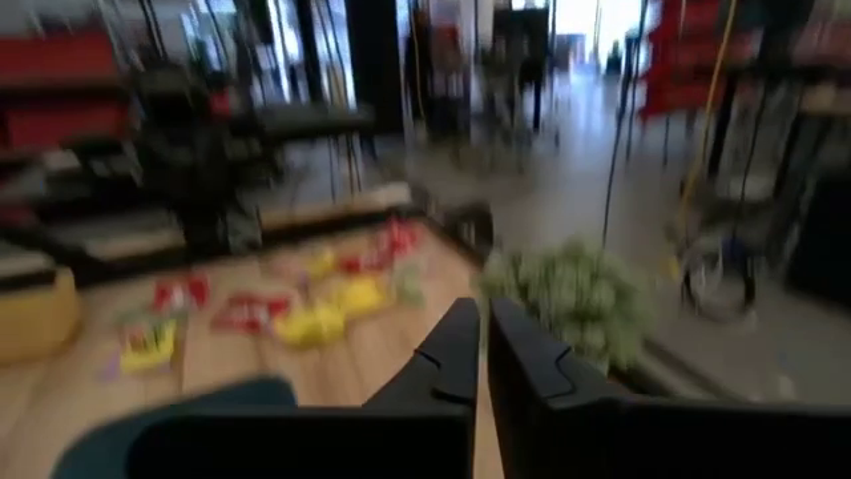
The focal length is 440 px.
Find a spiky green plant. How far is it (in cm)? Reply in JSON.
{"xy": [575, 290], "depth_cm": 32.7}
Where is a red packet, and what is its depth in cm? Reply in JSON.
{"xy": [249, 312], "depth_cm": 54.1}
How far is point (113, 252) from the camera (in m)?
0.679
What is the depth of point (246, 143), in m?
0.527
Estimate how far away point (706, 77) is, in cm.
341.2
